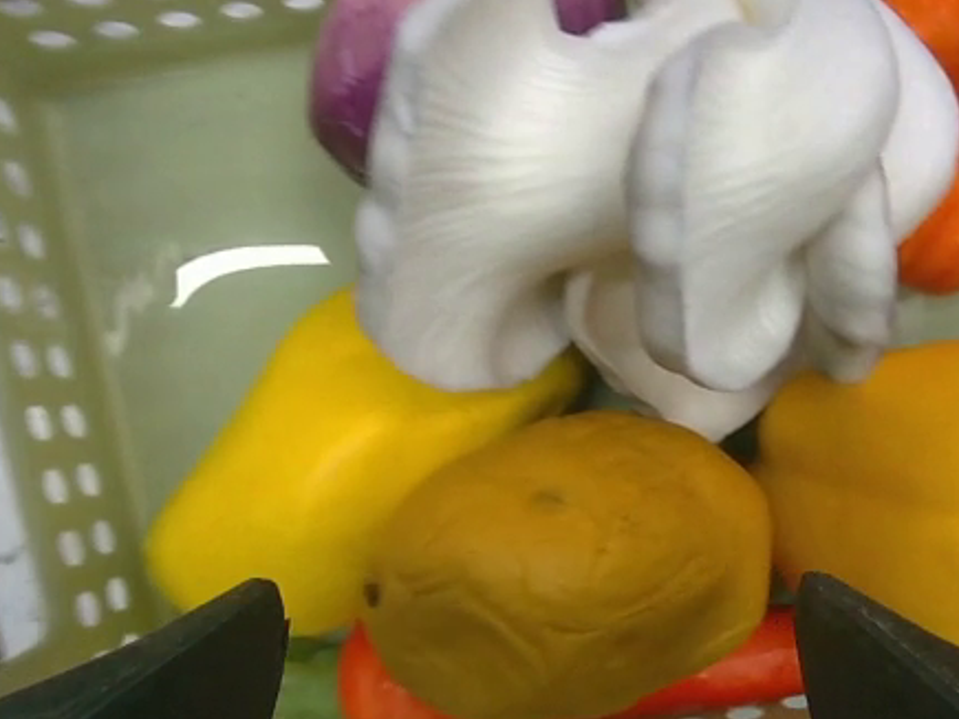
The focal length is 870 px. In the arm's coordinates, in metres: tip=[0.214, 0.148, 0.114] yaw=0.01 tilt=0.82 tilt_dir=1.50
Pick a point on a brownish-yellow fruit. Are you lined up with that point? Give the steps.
Brownish-yellow fruit: at (569, 561)
Going straight down, the gripper lands at: (536, 593)
Offset right in the picture ≈ 0.006 m
Offset up in the picture ≈ 0.006 m
Picture right, in the arm's axes = (cos(yaw), sin(yaw)) = (cos(0.01), sin(0.01)) = (1.000, 0.010)
Picture up, in the arm's axes = (-sin(yaw), cos(yaw)) = (-0.010, 1.000)
Move = offset right × picture right + offset up × picture up = 0.006 × (1.000, 0.010) + 0.006 × (-0.010, 1.000) = (0.006, 0.006) m
New position = tip + move = (0.214, 0.148) + (0.006, 0.006) = (0.220, 0.154) m
Distance to move = √(0.006² + 0.006²) = 0.008 m
Lined up (within 0.02 m)? 0.008 < 0.02, so yes
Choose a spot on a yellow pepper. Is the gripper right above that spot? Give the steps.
Yellow pepper: at (944, 481)
Going straight down, the gripper lands at: (536, 593)
Offset right in the picture ≈ 0.080 m
Offset up in the picture ≈ 0.018 m
Picture right, in the arm's axes = (cos(yaw), sin(yaw)) = (cos(0.01), sin(0.01)) = (1.000, 0.010)
Picture up, in the arm's axes = (-sin(yaw), cos(yaw)) = (-0.010, 1.000)
Move = offset right × picture right + offset up × picture up = 0.080 × (1.000, 0.010) + 0.018 × (-0.010, 1.000) = (0.080, 0.019) m
New position = tip + move = (0.214, 0.148) + (0.080, 0.019) = (0.294, 0.167) m
Distance to move = √(0.080² + 0.019²) = 0.082 m
Lined up (within 0.02 m)? 0.082 ≥ 0.02, so no
